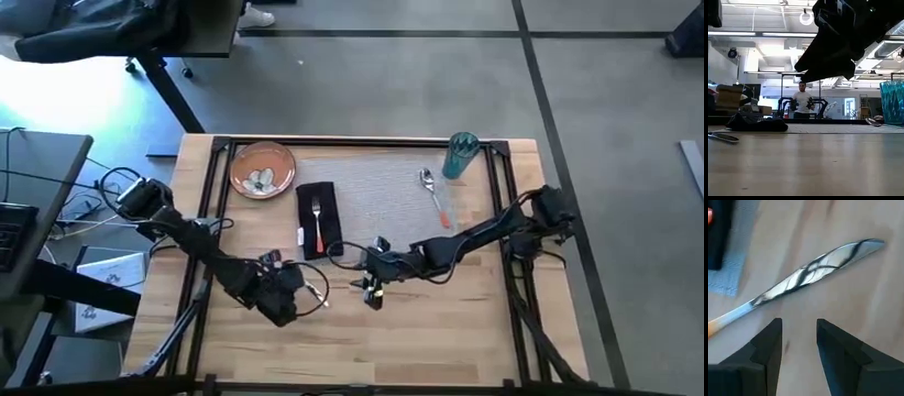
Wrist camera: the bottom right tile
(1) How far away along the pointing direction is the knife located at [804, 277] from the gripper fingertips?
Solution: 0.065 metres
